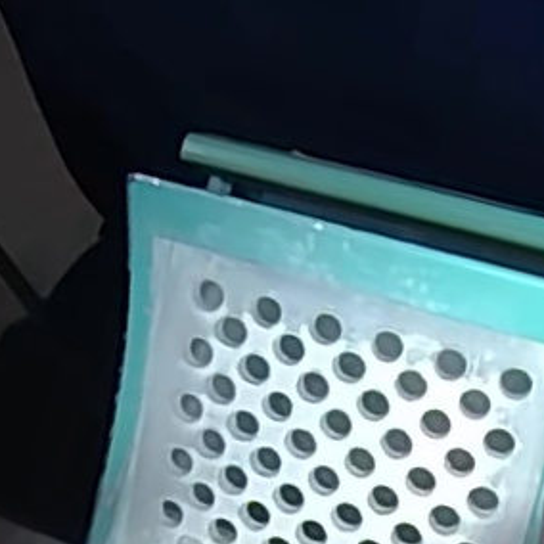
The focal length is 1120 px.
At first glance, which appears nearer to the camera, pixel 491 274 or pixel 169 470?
pixel 491 274

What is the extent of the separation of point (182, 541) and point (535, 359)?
70 mm

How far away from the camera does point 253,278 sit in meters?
0.177

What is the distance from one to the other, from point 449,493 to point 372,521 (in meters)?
0.014

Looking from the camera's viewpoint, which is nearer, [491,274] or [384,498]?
[491,274]

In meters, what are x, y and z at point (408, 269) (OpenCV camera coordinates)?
(0.019, 0.000, 0.159)

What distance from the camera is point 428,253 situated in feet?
0.514

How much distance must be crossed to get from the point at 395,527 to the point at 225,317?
4.4 cm

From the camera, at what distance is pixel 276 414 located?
0.597 ft

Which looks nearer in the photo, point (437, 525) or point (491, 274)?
point (491, 274)

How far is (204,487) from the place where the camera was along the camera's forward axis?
0.189 metres

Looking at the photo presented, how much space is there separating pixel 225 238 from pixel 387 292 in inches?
1.01

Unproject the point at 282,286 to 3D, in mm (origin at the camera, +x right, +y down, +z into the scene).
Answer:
(2, 2, 176)

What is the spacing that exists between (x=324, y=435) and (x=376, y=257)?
35 mm

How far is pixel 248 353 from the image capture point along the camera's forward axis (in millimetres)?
180

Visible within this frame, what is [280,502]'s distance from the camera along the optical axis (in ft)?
0.607

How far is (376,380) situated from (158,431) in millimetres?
40

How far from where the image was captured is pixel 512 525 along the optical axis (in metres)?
0.172

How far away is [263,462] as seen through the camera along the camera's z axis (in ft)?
0.604

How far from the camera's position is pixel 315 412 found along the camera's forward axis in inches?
7.05

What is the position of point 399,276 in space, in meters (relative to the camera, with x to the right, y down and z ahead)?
(0.018, 0.001, 0.159)
